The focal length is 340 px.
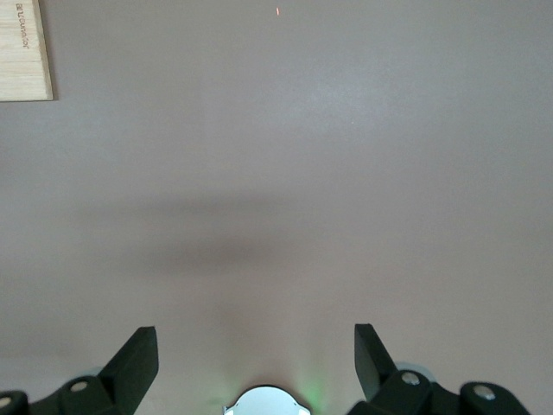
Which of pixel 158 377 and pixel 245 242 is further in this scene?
pixel 158 377

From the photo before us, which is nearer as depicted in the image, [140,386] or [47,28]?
[140,386]

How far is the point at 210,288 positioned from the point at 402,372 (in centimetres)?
59.9

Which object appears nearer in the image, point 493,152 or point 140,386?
point 140,386

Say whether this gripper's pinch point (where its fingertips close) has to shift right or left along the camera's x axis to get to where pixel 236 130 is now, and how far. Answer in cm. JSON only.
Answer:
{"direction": "left", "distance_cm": 6.6}

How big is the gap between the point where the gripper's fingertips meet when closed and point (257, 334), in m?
0.564

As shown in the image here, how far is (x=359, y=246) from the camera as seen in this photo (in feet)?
2.117

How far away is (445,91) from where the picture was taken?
58.2 cm

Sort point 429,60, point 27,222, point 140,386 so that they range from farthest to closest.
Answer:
1. point 27,222
2. point 429,60
3. point 140,386

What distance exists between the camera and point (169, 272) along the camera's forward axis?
66.5 cm

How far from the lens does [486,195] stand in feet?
2.029

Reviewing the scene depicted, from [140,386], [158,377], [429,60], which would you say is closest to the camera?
[140,386]

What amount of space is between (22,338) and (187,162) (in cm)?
53.0

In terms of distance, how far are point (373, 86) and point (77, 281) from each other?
0.685 metres

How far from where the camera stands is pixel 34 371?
721 millimetres

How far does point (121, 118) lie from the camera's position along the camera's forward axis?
0.605 metres

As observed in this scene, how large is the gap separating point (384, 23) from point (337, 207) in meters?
0.326

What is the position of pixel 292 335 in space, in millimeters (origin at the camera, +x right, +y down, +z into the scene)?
(28, 260, 689)

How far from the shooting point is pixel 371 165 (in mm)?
612

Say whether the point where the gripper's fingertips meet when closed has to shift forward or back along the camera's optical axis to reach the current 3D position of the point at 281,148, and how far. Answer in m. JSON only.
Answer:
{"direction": "forward", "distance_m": 0.446}

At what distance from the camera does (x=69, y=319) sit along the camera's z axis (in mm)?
693

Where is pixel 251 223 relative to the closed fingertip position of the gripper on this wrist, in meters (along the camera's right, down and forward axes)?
(-0.042, -0.032, 0.477)

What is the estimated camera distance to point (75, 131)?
61.2 cm

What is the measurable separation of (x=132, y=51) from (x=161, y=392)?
69.2 cm

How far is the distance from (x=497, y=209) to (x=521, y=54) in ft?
0.893

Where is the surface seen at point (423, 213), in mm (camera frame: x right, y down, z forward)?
(274, 10, 629)

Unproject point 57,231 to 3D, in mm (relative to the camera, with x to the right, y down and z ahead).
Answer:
(-436, 44, 652)
